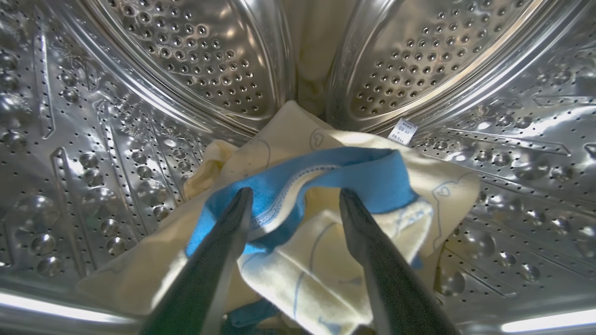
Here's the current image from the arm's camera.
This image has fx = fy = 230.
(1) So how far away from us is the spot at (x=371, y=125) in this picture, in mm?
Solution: ~281 mm.
